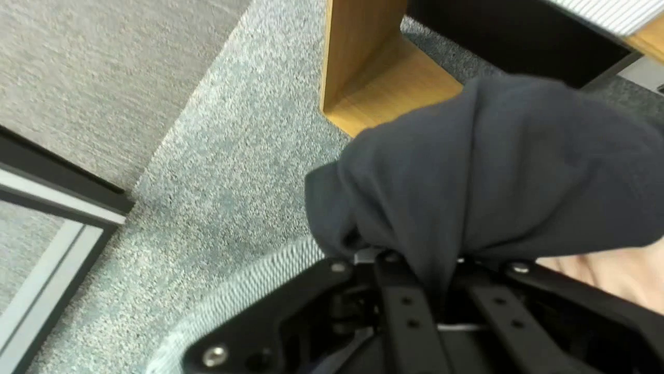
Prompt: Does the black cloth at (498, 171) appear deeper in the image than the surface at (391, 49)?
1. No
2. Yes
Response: 1.

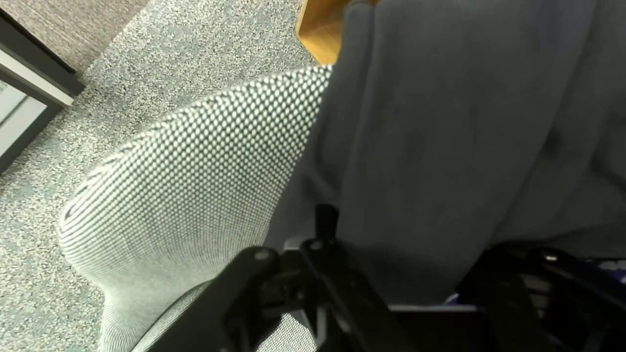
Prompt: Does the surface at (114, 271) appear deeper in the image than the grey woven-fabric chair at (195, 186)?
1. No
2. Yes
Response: 2.

